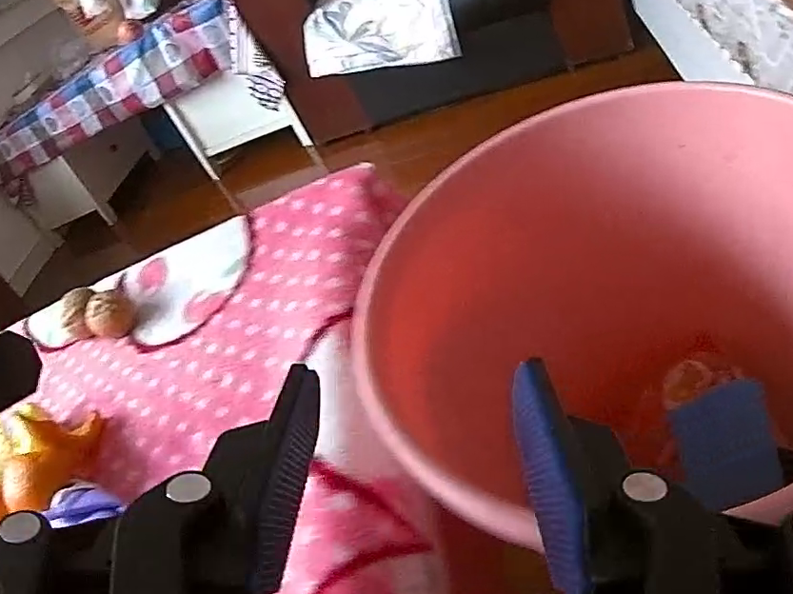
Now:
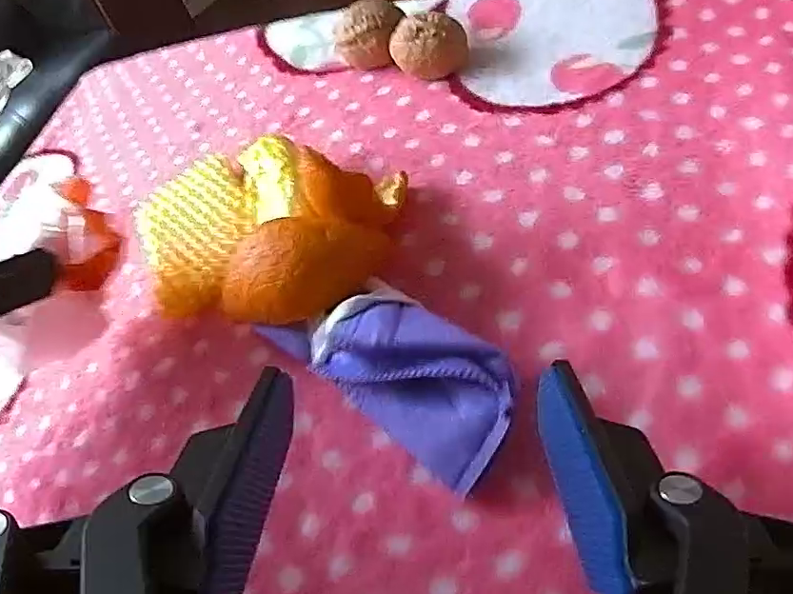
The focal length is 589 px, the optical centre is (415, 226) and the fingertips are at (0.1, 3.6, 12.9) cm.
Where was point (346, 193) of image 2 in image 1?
[52, 431]
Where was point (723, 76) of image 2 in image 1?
[282, 275]
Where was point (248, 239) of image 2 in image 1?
[5, 470]
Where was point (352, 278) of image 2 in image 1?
[63, 480]
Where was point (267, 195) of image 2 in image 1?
[18, 440]
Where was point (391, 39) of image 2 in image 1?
[86, 317]
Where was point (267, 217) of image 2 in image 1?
[17, 454]
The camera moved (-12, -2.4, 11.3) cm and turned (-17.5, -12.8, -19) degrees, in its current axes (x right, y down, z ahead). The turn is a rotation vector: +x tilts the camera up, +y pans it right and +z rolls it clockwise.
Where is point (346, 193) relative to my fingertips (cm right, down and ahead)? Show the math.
Same point in image 1: (52, 431)
Lens distortion: too large to triangulate
Estimated depth ≈ 18.6 cm
Right of the camera = (x − centre x) × depth ÷ focal length = (346 − 415) × 18.6 ÷ 589 = -2.2 cm
Down from the camera = (y − centre y) × depth ÷ focal length = (193 − 226) × 18.6 ÷ 589 = -1.0 cm
From the fingertips = (right, down, depth) − fingertips = (-2.2, -1.0, 18.6) − (0.1, 3.6, 12.9) = (-2.3, -4.6, 5.7) cm
Between the fingers? no
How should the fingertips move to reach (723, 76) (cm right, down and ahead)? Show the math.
Same point in image 1: (282, 275)
Lens distortion: too large to triangulate
Estimated depth ≈ 21.7 cm
Right of the camera ≈ 12.9 cm
Down from the camera ≈ -6.3 cm
From the fingertips = (right, down, depth) − fingertips = (12.9, -6.3, 21.7) − (0.1, 3.6, 12.9) = (12.8, -9.9, 8.8) cm
Between the fingers? no
